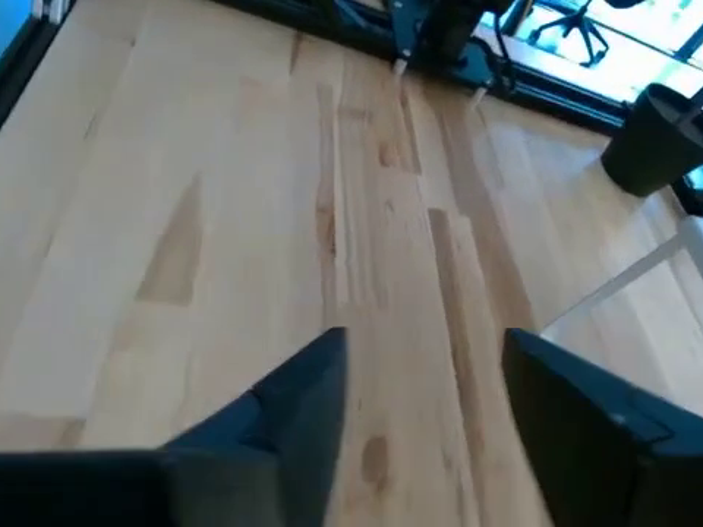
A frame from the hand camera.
Of the pair the surface at <403, 294> and the surface at <192, 387>, the one farther out is the surface at <403, 294>.
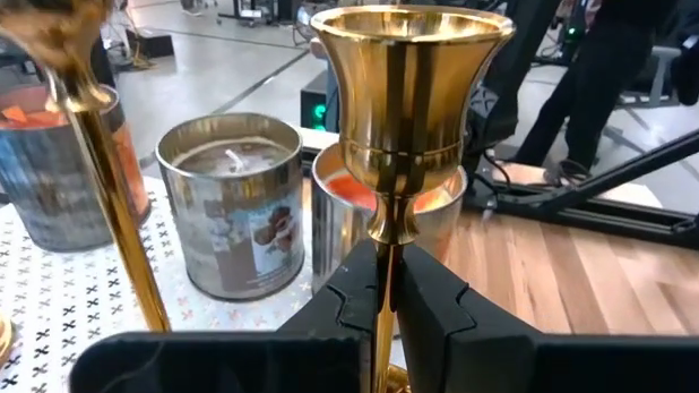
Of the pair the surface at <495, 278> and the surface at <284, 109>, the one farther out is the surface at <284, 109>.
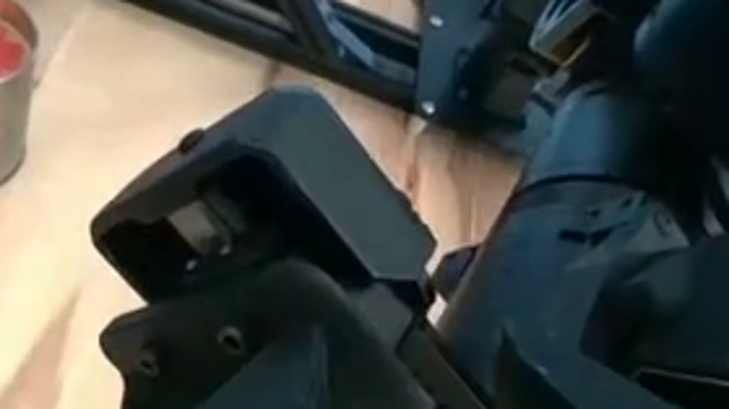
Of the pair the surface at <147, 102> and the surface at <87, 321>, the one farther out is the surface at <147, 102>.
